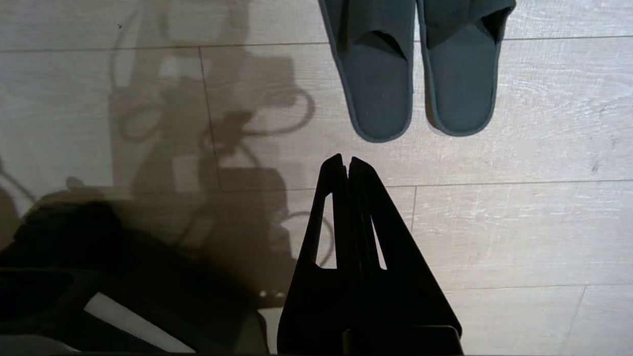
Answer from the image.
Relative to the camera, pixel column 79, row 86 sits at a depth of 41.9 cm.
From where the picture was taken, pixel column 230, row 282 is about 55.2 cm away.
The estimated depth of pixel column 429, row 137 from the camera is 45.1 cm.
